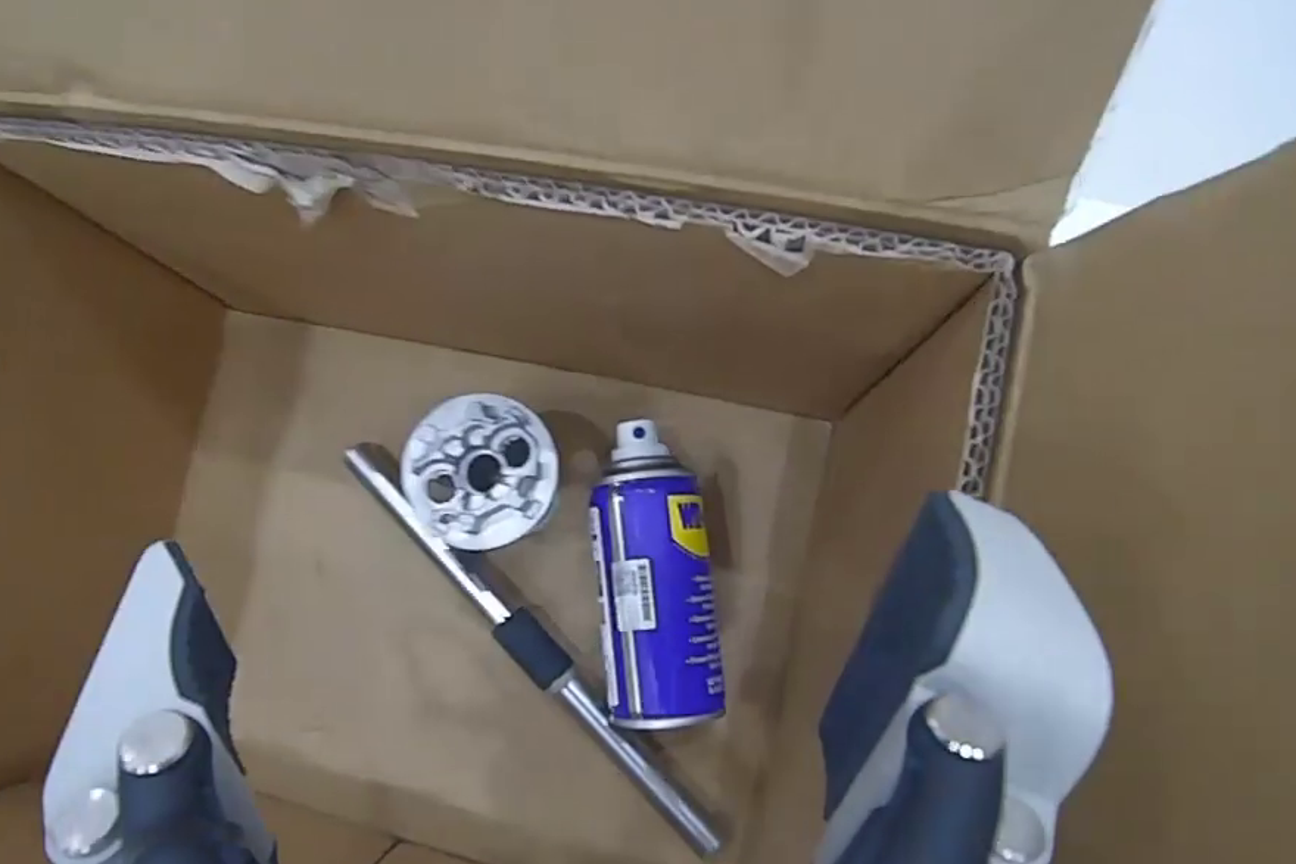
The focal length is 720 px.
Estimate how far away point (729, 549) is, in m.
0.295
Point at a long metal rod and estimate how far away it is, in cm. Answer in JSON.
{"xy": [370, 464], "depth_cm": 30.7}
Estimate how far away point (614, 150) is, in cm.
15.4
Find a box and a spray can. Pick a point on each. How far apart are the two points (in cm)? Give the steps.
Box: pixel (697, 91), depth ≈ 14.2 cm
Spray can: pixel (664, 674), depth ≈ 25.3 cm
Difference in the image plane ≈ 15.0 cm
Depth difference = 25.3 − 14.2 = 11.1 cm
Straight-line distance = √(difference in the image plane² + depth difference²) = √(15.0² + 11.1²) = 18.7 cm
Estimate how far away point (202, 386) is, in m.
0.322
